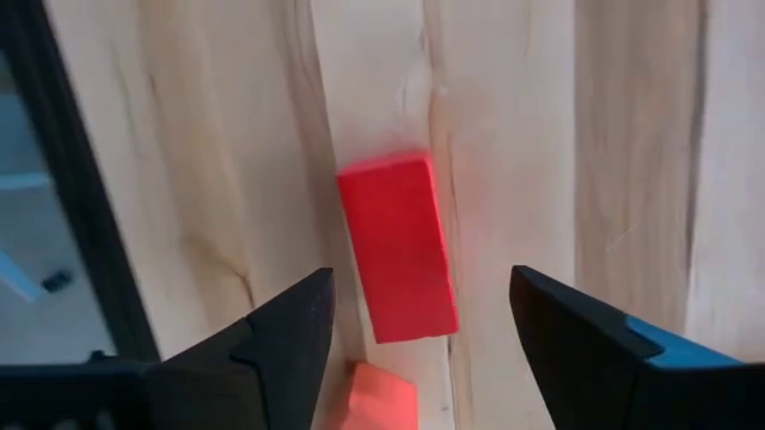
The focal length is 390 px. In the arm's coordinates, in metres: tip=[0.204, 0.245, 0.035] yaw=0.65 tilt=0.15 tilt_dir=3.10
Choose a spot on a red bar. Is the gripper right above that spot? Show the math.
Red bar: at (397, 244)
Where the gripper would land: (427, 257)
Offset right in the image ≈ -0.010 m
Offset up in the image ≈ 0.005 m
Image right, in the arm's axes = (cos(yaw), sin(yaw)) = (cos(0.65), sin(0.65)) = (0.796, 0.605)
Image up, in the arm's axes = (-sin(yaw), cos(yaw)) = (-0.605, 0.796)
Move = offset right · image right + offset up · image up = -0.010 · (0.796, 0.605) + 0.005 · (-0.605, 0.796) = (-0.011, -0.002) m
Target = tip + move = (0.204, 0.245) + (-0.011, -0.002) = (0.193, 0.243) m
Distance to move = √((-0.011)² + (-0.002)²) = 0.011 m
Lined up (within 0.02 m)? 0.011 < 0.02, so yes
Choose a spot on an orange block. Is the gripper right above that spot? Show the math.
Orange block: at (383, 400)
Where the gripper would land: (427, 257)
Offset right in the image ≈ -0.017 m
Offset up in the image ≈ -0.069 m
Image right, in the arm's axes = (cos(yaw), sin(yaw)) = (cos(0.65), sin(0.65)) = (0.796, 0.605)
Image up, in the arm's axes = (-sin(yaw), cos(yaw)) = (-0.605, 0.796)
Move = offset right · image right + offset up · image up = -0.017 · (0.796, 0.605) + (-0.069) · (-0.605, 0.796) = (0.028, -0.065) m
Target = tip + move = (0.204, 0.245) + (0.028, -0.065) = (0.232, 0.180) m
Distance to move = √(0.028² + (-0.065)²) = 0.071 m
Lined up (within 0.02 m)? 0.071 ≥ 0.02, so no
